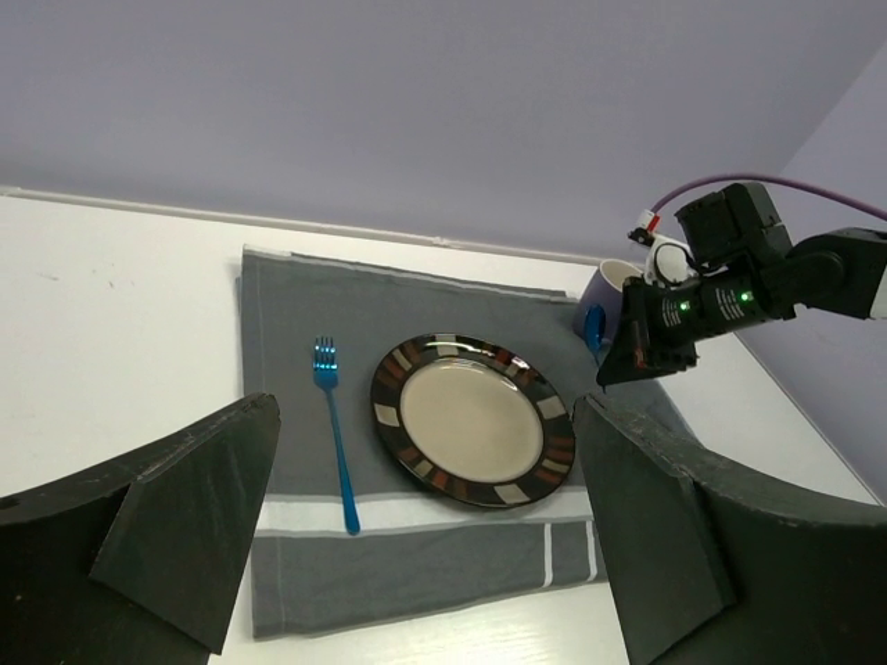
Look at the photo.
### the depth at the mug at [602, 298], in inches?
~27 in

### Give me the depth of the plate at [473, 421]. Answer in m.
~0.56 m

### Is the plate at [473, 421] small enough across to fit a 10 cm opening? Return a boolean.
false

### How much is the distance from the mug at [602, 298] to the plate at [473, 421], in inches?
~10 in

